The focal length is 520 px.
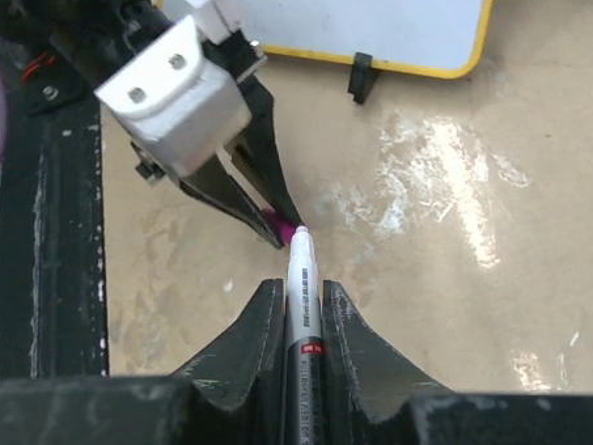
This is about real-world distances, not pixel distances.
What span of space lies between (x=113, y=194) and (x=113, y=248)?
0.172ft

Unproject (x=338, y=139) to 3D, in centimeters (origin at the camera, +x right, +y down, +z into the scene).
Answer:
(3.3, -6.6, 40.8)

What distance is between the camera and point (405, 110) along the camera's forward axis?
398 millimetres

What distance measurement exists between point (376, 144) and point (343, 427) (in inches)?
13.33

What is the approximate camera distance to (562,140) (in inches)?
13.74

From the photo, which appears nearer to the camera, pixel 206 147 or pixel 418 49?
pixel 206 147

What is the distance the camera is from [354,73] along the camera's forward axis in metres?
0.390

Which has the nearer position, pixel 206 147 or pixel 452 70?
pixel 206 147

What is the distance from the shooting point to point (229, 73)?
20.0 cm

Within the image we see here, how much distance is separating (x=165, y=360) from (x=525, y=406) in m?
0.382

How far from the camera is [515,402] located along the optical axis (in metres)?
0.033

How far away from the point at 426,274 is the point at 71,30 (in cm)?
25.4

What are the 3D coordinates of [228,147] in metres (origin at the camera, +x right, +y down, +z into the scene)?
(-0.041, -0.045, 0.311)

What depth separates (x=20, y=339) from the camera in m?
0.426

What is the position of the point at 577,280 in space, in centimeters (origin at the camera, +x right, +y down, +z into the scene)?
(17.5, 3.6, 31.3)

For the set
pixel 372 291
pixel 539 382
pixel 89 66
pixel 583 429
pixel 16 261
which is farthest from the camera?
pixel 16 261

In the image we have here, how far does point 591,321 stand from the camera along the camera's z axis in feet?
0.992

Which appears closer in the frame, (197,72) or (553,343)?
(197,72)

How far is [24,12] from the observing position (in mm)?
234

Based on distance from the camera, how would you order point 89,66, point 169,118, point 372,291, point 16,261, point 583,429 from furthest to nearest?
point 16,261, point 372,291, point 89,66, point 169,118, point 583,429

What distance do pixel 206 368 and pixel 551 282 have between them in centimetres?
29.3

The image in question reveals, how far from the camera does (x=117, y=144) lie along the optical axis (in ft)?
1.588

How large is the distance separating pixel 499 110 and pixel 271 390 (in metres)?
0.343
